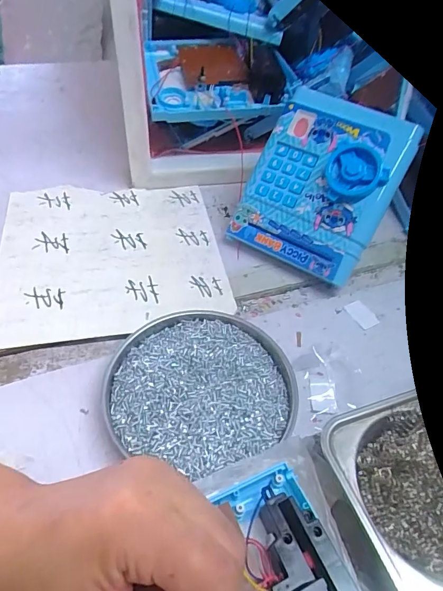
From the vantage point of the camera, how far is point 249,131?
0.527 meters

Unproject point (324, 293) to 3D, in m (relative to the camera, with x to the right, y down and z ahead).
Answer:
(0.101, -0.002, 0.402)

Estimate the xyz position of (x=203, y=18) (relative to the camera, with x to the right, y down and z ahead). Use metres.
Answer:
(-0.021, -0.334, 0.499)

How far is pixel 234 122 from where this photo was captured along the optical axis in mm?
499

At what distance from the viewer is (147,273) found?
39.5 cm

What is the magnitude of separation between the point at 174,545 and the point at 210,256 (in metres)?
0.292

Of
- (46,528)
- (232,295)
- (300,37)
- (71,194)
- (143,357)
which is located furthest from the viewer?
(300,37)

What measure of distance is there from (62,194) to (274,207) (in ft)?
0.794

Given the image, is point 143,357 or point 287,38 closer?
point 143,357

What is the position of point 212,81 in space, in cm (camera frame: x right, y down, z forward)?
(-1.0, -25.4, 49.1)

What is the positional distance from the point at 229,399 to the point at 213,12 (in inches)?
17.63

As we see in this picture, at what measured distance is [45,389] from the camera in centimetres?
31.5

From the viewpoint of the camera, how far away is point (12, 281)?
0.376 meters

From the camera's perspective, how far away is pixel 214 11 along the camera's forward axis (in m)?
0.489

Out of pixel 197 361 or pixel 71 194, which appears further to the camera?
pixel 71 194

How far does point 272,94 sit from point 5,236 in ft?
1.056

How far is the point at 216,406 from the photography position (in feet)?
0.977

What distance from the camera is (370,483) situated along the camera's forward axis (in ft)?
0.838

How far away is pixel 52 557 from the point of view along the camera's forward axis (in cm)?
15.9

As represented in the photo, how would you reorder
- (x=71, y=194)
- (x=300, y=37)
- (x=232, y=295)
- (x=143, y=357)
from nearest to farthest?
(x=143, y=357) → (x=232, y=295) → (x=71, y=194) → (x=300, y=37)

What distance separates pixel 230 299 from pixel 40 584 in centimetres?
25.8

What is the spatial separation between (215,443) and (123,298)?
0.519 ft

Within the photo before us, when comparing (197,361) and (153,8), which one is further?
(153,8)
